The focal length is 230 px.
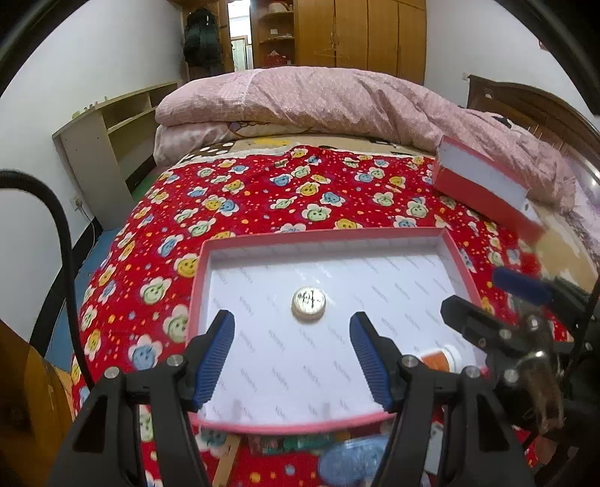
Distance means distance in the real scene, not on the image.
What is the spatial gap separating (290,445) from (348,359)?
0.299 feet

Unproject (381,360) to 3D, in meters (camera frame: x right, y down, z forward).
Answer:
(0.035, 0.040, 0.076)

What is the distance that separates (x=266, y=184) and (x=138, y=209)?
0.253 meters

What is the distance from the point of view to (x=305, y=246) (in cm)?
24.0

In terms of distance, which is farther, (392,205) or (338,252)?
(392,205)

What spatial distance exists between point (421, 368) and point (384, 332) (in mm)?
139

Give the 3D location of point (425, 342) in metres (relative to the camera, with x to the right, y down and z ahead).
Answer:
(0.133, 0.085, 0.185)

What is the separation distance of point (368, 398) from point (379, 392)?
0.120 meters

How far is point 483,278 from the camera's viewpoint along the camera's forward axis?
0.227m

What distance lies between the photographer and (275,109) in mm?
551

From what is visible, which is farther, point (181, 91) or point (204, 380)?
point (181, 91)

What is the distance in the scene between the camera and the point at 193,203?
350 millimetres

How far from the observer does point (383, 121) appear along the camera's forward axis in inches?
22.14

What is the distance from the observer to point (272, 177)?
39.4 centimetres

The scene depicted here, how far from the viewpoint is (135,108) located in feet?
3.358

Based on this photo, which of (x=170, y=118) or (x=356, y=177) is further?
(x=170, y=118)

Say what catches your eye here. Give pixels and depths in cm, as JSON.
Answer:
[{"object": "red box lid", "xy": [383, 235], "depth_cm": 23.7}, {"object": "shelf", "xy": [105, 150], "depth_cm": 79.1}, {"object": "orange label", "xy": [441, 360], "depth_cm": 14.0}, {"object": "pink quilt", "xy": [338, 101], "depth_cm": 55.7}]

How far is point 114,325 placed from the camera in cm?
19.4
